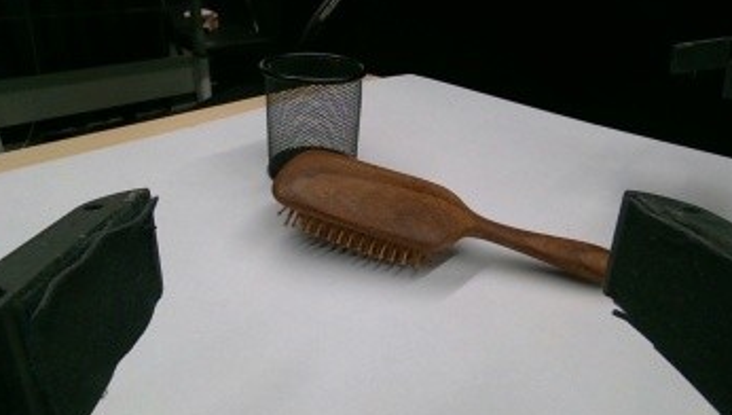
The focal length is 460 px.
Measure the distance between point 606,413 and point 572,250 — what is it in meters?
0.106

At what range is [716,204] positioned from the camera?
42.9cm

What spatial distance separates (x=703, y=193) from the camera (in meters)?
0.447

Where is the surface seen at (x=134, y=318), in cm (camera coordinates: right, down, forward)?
(-4.3, 2.0, 8.3)

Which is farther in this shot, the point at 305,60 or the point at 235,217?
the point at 305,60

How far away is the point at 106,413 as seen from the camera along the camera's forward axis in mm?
205

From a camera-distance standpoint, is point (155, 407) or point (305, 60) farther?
point (305, 60)

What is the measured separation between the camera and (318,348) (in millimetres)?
249

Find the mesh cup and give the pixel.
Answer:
(314, 111)

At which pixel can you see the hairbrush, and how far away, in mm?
[381, 210], 295 mm

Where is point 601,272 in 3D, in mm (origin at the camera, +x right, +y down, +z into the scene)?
(151, 41, 297)

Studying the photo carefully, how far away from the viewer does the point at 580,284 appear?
315mm

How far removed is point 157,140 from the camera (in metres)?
0.469

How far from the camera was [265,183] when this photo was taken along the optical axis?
0.408 metres

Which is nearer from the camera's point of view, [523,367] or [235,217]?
[523,367]

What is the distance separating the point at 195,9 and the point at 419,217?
5.103ft

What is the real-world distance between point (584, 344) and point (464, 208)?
0.365ft

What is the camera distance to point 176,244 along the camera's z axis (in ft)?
1.045

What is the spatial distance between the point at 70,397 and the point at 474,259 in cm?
29.1
